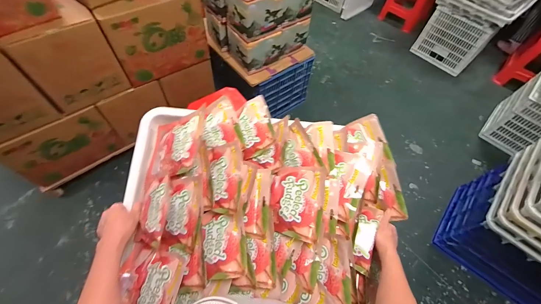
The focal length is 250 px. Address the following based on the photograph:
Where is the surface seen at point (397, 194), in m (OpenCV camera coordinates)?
(0.325, 0.109, 0.641)

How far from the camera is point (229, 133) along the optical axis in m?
0.633

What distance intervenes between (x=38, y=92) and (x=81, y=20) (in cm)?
36.4

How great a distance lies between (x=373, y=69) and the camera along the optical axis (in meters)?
2.310

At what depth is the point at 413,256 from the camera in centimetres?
137.7

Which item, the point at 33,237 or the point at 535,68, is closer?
the point at 33,237

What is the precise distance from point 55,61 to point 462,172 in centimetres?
224.6

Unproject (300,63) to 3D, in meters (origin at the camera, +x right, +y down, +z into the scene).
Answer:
(0.188, -0.562, 1.593)

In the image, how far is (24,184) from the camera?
1649 mm

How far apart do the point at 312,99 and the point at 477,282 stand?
1.486 m

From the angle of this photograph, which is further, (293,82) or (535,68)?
(535,68)

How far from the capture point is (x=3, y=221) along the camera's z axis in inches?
52.47

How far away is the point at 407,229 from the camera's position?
1.507 metres

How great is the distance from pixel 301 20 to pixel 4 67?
136.5 cm

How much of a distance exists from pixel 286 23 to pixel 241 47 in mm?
281

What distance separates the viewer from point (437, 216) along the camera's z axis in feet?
5.018

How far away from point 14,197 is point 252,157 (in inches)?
74.52

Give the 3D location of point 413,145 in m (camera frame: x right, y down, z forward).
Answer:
(1.038, -0.044, 1.821)

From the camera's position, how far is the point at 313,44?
7.837 feet

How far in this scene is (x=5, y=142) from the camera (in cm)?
110.0

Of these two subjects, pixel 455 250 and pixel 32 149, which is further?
pixel 455 250

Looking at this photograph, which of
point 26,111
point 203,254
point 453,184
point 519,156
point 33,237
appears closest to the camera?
point 203,254

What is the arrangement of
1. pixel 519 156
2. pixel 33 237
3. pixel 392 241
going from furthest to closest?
pixel 33 237
pixel 519 156
pixel 392 241
